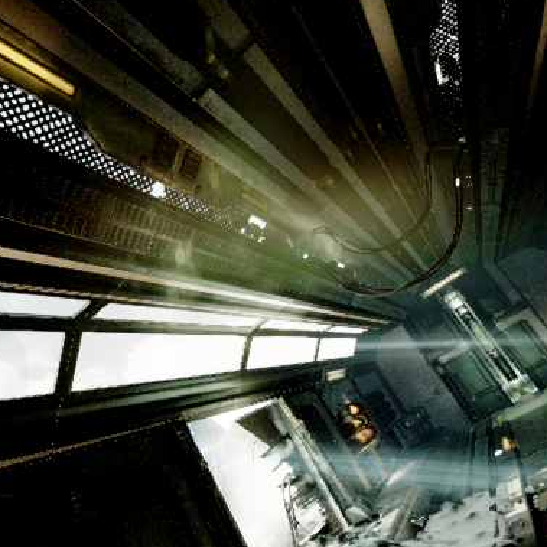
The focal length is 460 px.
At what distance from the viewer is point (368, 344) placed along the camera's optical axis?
606 inches

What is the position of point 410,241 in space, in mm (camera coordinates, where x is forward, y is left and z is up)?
(10461, -2980, 673)

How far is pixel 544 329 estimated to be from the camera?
15.1m

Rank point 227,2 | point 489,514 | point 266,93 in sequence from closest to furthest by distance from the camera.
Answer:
point 227,2
point 266,93
point 489,514

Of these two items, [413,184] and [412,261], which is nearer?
[413,184]

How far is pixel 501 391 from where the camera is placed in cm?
1536

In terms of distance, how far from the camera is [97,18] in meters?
2.92

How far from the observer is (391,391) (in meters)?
16.7

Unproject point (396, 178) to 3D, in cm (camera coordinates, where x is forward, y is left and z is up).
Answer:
(711, -179, 140)

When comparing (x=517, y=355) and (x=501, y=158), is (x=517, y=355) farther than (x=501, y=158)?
Yes

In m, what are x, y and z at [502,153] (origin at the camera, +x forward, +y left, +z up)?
(6.70, -3.13, 1.63)

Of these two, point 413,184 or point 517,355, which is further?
point 517,355

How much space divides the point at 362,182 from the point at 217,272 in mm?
2808

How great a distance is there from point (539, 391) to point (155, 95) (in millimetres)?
14824

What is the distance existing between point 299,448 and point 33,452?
571cm

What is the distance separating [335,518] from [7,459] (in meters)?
6.84

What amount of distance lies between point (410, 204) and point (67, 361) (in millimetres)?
6445

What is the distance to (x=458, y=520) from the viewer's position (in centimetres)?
700

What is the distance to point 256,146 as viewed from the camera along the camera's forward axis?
16.1 feet

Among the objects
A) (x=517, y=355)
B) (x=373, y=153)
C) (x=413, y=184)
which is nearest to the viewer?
(x=373, y=153)

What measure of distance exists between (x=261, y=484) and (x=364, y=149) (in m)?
19.5

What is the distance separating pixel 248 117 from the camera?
389cm

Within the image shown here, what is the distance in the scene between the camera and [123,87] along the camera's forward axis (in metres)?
3.12
